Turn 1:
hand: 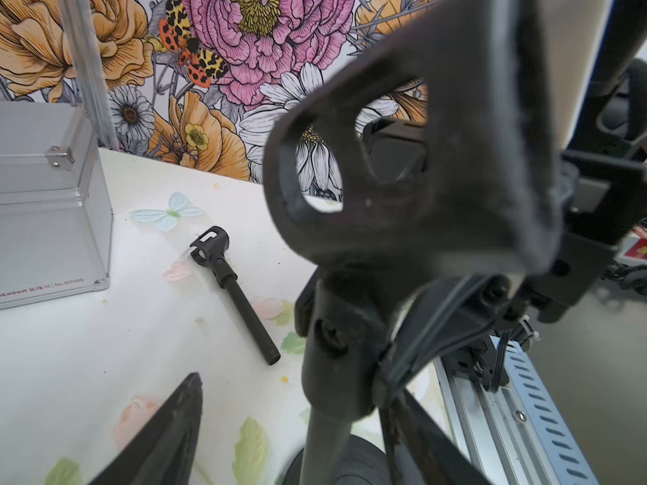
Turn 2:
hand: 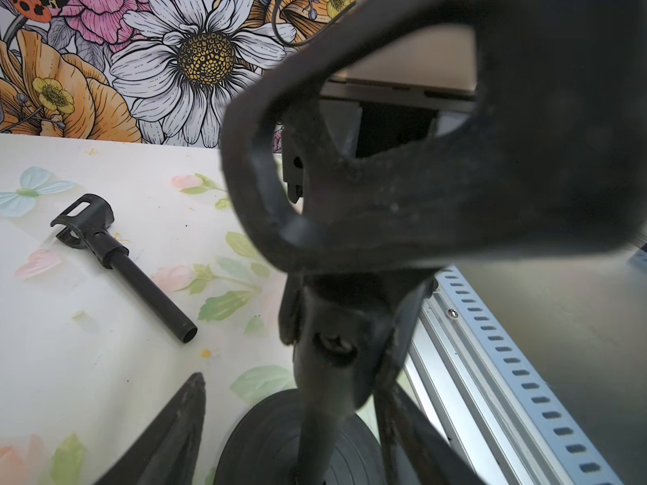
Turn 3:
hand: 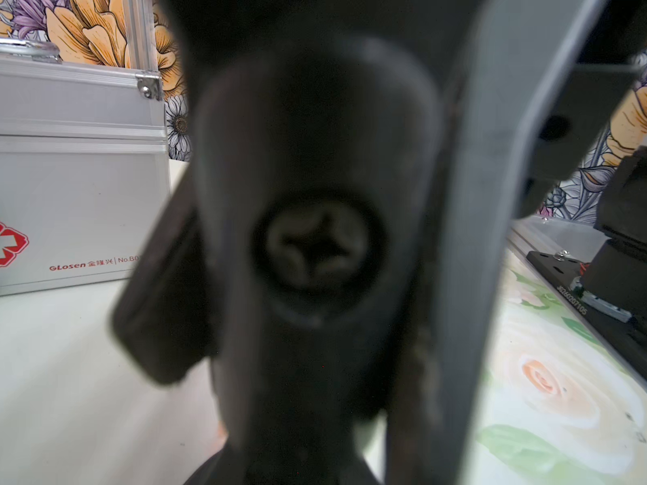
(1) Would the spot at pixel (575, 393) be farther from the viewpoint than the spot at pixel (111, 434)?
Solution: Yes.
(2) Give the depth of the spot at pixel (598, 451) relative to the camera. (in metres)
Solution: 0.196
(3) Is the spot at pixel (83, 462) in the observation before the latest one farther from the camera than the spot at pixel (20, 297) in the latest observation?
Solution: No.
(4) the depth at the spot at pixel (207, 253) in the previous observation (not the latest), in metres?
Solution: 0.302
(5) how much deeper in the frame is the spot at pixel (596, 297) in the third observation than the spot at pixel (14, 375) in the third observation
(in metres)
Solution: 0.176
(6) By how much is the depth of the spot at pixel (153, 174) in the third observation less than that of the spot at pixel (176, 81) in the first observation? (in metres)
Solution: 0.356
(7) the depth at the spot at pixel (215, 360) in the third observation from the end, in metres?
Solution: 0.282
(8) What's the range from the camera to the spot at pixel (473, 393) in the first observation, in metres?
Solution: 0.330
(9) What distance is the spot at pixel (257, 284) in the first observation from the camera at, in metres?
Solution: 0.374
